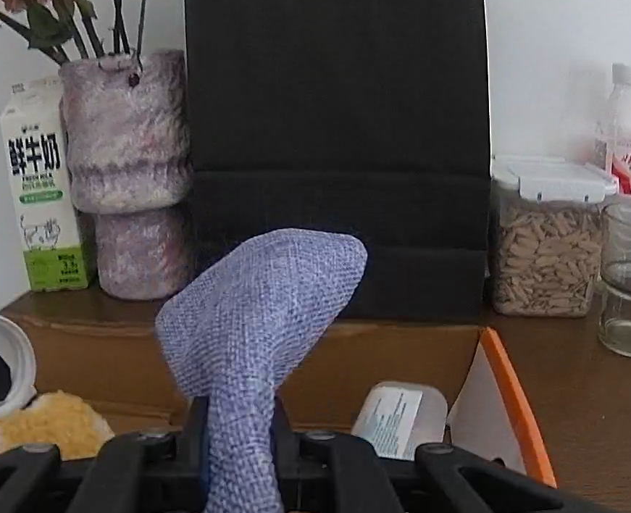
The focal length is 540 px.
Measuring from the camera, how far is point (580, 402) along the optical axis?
0.334 metres

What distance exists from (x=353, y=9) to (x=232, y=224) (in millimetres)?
213

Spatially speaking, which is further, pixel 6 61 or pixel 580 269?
pixel 6 61

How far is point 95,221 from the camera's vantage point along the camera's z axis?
0.504m

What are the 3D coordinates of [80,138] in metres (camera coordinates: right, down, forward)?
(-0.214, -0.112, 0.456)

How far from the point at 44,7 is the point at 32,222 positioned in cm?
23.0

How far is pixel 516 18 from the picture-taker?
0.469 metres

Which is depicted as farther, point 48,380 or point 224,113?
point 224,113

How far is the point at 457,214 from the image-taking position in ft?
1.409

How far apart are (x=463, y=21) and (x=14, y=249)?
625 millimetres

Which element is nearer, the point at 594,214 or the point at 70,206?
the point at 594,214

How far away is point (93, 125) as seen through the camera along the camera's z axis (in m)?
0.447

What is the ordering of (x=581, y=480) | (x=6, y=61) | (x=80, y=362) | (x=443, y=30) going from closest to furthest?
(x=581, y=480) < (x=80, y=362) < (x=443, y=30) < (x=6, y=61)

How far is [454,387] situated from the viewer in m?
0.304

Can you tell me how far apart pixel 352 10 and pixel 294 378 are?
11.30 inches

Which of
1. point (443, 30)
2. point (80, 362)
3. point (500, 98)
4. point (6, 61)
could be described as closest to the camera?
point (80, 362)

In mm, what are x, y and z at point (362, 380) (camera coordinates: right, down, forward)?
(28, 71, 308)

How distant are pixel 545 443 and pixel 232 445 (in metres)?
0.267

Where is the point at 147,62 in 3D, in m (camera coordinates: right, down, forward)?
(-0.145, -0.175, 0.443)

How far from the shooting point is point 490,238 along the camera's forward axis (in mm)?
461

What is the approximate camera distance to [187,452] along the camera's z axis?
3.73 inches

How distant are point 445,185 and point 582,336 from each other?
17.6 cm

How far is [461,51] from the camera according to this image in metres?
0.383
